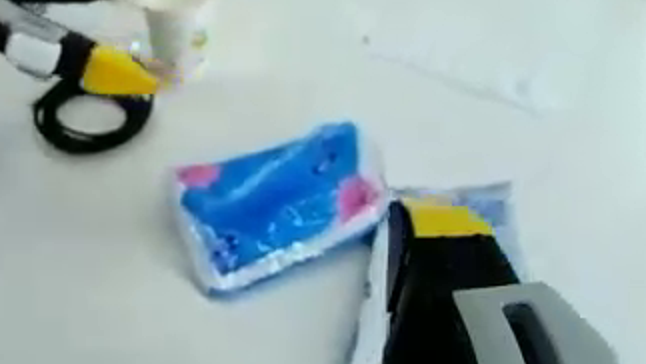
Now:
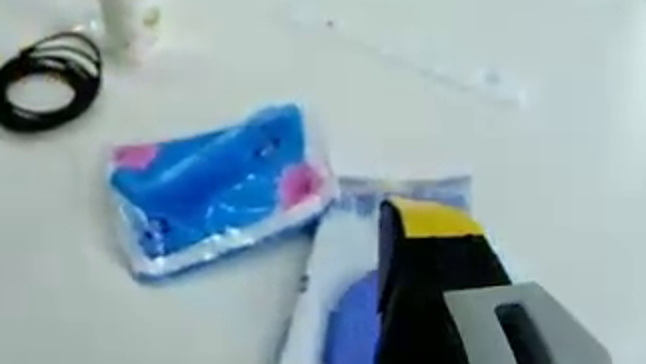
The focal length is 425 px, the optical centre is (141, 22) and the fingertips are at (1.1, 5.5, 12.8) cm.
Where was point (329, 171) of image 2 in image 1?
[383, 183]
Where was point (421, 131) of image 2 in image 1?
[462, 141]
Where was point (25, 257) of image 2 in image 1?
[92, 279]
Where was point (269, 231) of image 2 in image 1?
[330, 242]
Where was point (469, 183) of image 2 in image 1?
[509, 189]
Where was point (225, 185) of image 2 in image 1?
[288, 200]
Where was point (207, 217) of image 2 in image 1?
[270, 231]
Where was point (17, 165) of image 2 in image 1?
[73, 187]
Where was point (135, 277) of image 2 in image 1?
[205, 293]
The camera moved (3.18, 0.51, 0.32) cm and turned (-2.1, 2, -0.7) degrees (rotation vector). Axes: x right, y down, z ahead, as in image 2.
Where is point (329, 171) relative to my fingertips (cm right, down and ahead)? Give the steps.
Match in image 1: (383, 183)
Lens distortion: too large to triangulate
Estimated depth: about 23.3 cm
Right of the camera: about 11.7 cm
Down from the camera: about 9.2 cm
From the fingertips = (right, down, depth) - fingertips = (11.7, 9.2, 23.3) - (1.1, 5.5, 12.8) = (10.6, 3.7, 10.5) cm
Would the fingertips close on that exact spot? no
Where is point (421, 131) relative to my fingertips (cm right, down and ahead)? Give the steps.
Match in image 1: (462, 141)
Lens distortion: too large to triangulate
Estimated depth: about 27.8 cm
Right of the camera: about 22.4 cm
Down from the camera: about 8.7 cm
From the fingertips = (right, down, depth) - fingertips = (22.4, 8.7, 27.8) - (1.1, 5.5, 12.8) = (21.3, 3.2, 15.0) cm
Would the fingertips close on that exact spot? no
